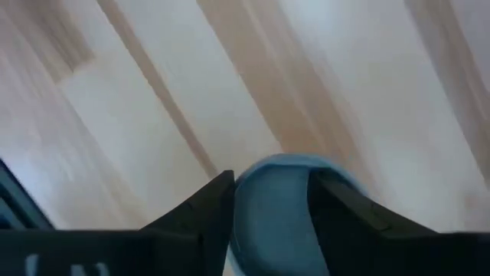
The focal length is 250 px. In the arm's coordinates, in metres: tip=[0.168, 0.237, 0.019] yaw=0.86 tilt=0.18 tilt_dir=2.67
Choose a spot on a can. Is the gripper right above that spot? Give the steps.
Can: at (279, 207)
Going straight down, the gripper lands at: (272, 182)
Gap right in the picture ≈ 0.003 m
Gap up in the picture ≈ -0.009 m
Picture right, in the arm's axes = (cos(yaw), sin(yaw)) = (cos(0.86), sin(0.86)) = (0.652, 0.758)
Picture up, in the arm's axes = (-sin(yaw), cos(yaw)) = (-0.758, 0.652)
Move = gap right · picture right + gap up · picture up = 0.003 · (0.652, 0.758) + (-0.009) · (-0.758, 0.652) = (0.009, -0.004) m
New position = tip + move = (0.168, 0.237) + (0.009, -0.004) = (0.177, 0.233) m
Distance to move = √(0.009² + (-0.004)²) = 0.010 m
Lined up (within 0.02 m)? 0.010 < 0.02, so yes
